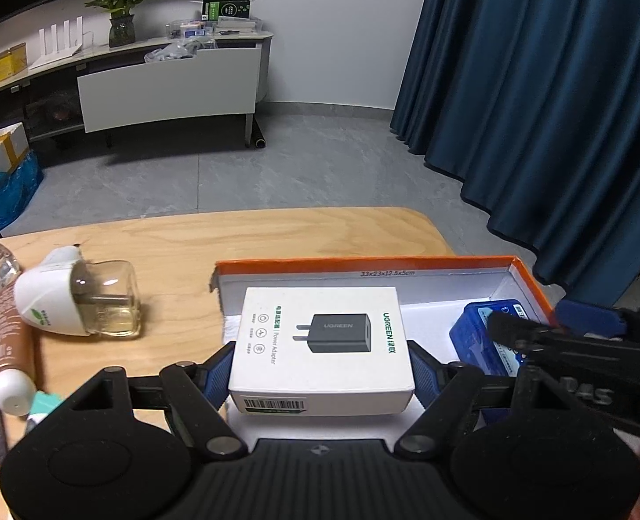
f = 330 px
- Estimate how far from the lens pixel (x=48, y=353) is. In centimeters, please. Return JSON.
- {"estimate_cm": 16}
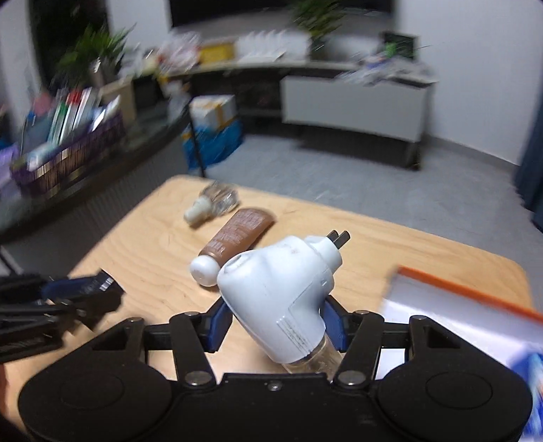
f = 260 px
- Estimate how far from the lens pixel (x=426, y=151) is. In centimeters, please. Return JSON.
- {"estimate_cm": 127}
